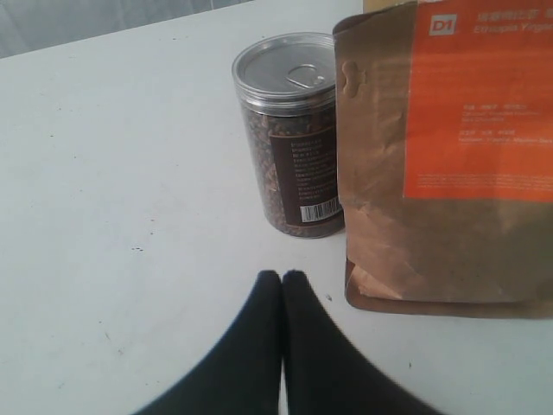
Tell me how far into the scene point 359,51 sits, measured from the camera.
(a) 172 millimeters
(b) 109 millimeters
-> (a)
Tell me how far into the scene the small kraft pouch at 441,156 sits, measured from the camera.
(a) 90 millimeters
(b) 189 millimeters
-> (b)
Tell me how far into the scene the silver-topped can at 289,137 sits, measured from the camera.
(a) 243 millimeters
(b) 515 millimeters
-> (a)
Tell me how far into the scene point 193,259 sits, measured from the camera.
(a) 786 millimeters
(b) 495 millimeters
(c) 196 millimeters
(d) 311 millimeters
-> (d)
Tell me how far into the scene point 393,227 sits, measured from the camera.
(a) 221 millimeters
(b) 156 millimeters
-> (a)
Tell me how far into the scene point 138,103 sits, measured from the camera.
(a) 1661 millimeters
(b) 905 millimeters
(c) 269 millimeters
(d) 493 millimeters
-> (d)
